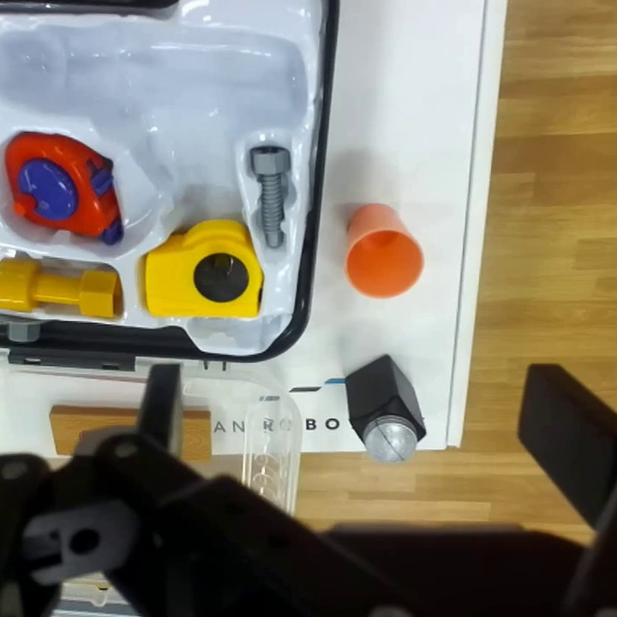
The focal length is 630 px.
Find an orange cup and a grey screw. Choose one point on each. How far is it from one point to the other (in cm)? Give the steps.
Orange cup: pixel (386, 258), depth ≈ 33.9 cm
Grey screw: pixel (272, 197), depth ≈ 31.6 cm
Gap across the image ≈ 6.9 cm
Depth gap = 33.9 - 31.6 = 2.3 cm
Straight-line distance = sqrt(gap across the image^2 + depth gap^2) = sqrt(6.9^2 + 2.3^2) = 7.3 cm
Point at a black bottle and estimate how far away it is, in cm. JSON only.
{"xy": [382, 389], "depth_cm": 39.0}
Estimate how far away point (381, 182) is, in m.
0.36
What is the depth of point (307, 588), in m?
0.07
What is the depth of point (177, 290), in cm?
33.8
